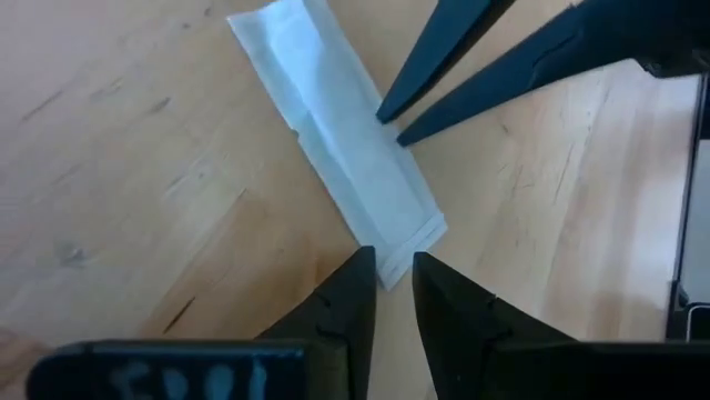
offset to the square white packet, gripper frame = Left: 2.1cm, up: 5.1cm, forward: 1.6cm
